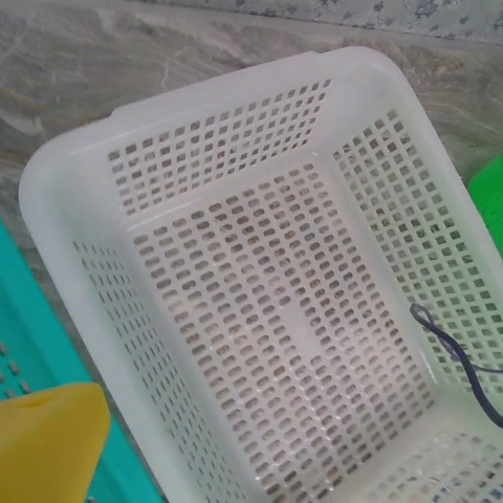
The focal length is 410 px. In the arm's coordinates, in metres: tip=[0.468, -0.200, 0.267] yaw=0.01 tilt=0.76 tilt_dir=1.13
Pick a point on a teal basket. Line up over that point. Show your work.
Teal basket: at (19, 351)
Spot straight below the gripper: (190, 365)
Offset right in the image ≈ -0.113 m
Offset up in the image ≈ 0.010 m
Image right, in the arm's axes = (cos(yaw), sin(yaw)) = (cos(0.01), sin(0.01)) = (1.000, 0.010)
Image up, in the arm's axes = (-sin(yaw), cos(yaw)) = (-0.010, 1.000)
Move = offset right × image right + offset up × image up = -0.113 × (1.000, 0.010) + 0.010 × (-0.010, 1.000) = (-0.113, 0.009) m
Target = tip + move = (0.468, -0.200) + (-0.113, 0.009) = (0.355, -0.191) m
Length of the move = √((-0.113)² + 0.009²) = 0.113 m
Lined up before the move (within 0.02 m)? 0.113 ≥ 0.02, so no
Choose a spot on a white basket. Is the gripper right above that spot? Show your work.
White basket: at (240, 233)
Spot straight below the gripper: (190, 365)
Offset right in the image ≈ 0.033 m
Offset up in the image ≈ 0.106 m
Image right, in the arm's axes = (cos(yaw), sin(yaw)) = (cos(0.01), sin(0.01)) = (1.000, 0.010)
Image up, in the arm's axes = (-sin(yaw), cos(yaw)) = (-0.010, 1.000)
Move = offset right × image right + offset up × image up = 0.033 × (1.000, 0.010) + 0.106 × (-0.010, 1.000) = (0.032, 0.106) m
Target = tip + move = (0.468, -0.200) + (0.032, 0.106) = (0.500, -0.094) m
Length of the move = √(0.032² + 0.106²) = 0.111 m
Lined up (within 0.02 m)? 0.111 ≥ 0.02, so no
